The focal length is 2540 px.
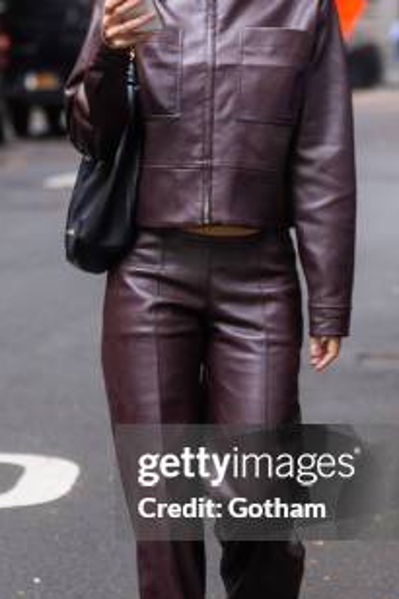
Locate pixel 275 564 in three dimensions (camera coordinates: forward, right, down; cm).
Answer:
(500, 15, 52)

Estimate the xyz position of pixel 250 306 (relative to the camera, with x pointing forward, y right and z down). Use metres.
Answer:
(4.90, 0.10, 0.01)

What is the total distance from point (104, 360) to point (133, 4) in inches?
31.8

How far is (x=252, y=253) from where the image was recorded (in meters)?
4.90

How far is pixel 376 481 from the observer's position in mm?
7455

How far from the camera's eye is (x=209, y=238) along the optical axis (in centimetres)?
488

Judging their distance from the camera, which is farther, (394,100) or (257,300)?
(394,100)

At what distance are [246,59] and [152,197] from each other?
0.32 metres

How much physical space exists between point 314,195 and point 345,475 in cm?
59

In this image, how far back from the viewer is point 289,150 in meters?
4.94

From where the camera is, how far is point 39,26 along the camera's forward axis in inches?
1430

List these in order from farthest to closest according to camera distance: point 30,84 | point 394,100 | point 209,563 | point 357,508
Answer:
point 394,100 → point 30,84 → point 209,563 → point 357,508

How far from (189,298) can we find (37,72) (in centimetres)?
3157

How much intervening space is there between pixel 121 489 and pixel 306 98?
37.4 inches

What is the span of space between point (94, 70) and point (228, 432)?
762mm

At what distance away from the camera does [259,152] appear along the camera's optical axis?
4.86m

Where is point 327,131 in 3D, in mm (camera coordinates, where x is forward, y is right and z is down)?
(4919, 249, -327)

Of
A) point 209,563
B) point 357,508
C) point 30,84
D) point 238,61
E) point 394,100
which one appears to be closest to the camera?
point 238,61

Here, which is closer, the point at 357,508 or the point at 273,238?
the point at 273,238

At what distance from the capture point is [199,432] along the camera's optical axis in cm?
496

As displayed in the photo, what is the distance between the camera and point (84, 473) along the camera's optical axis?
8.35 m

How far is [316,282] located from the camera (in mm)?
4976

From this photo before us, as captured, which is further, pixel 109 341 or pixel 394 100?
pixel 394 100
